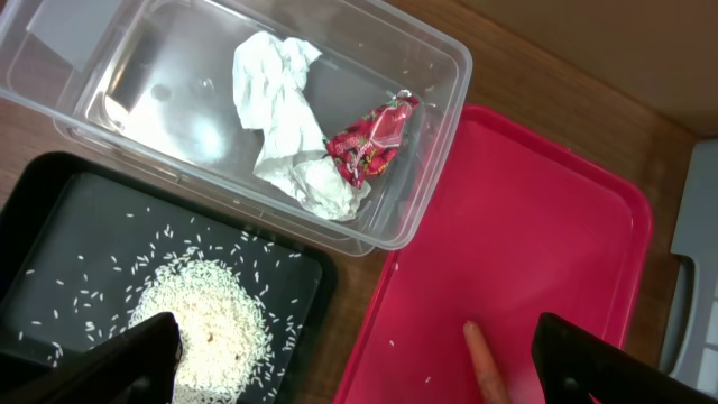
1. Give the lateral move that would center the gripper on the red wrapper at column 362, row 149. Answer in centimetres.
It's 0.3cm right.
2. The white tissue at column 273, row 62: how do the jaws need to move on all three axes to get there, in centimetres?
8.0cm left, 4.1cm up and 28.6cm forward to get there.
3. I'm aiming for the red tray at column 527, row 247: left or right from here?
right
4. How far must I push the gripper forward so the fingertips line up with the red tray at column 527, row 247, in centimetres?
The red tray at column 527, row 247 is 28.0cm ahead.
